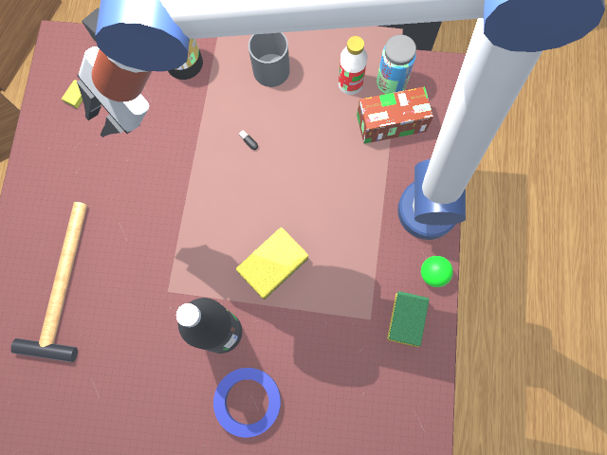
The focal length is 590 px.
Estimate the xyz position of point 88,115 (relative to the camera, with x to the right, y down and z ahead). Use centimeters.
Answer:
(-28.6, -14.9, 78.7)

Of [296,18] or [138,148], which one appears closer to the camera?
[296,18]

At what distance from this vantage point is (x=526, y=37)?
0.472 m

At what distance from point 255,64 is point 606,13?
56.65 inches

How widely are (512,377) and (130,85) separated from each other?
1420 mm

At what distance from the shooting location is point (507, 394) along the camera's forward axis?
5.488 ft

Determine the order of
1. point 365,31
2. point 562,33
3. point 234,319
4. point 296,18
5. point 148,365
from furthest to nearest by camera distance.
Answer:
point 365,31 → point 148,365 → point 234,319 → point 296,18 → point 562,33

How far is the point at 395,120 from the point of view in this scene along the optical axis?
3.594 ft

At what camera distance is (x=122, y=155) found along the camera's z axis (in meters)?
1.163

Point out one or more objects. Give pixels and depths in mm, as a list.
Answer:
- jar (396, 63): 1069 mm
- hammer (57, 299): 1070 mm
- bottle (352, 66): 1084 mm

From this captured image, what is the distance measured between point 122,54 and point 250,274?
22.12 inches

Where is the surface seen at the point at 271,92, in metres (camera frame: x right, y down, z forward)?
(-0.064, -0.272, 1.191)

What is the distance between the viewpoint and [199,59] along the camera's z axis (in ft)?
3.872

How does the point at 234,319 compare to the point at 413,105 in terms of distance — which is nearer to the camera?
the point at 234,319

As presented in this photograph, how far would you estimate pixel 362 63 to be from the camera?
3.556 feet

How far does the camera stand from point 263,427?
101.0 cm

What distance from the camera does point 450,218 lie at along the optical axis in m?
0.995

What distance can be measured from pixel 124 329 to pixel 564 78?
1583 mm
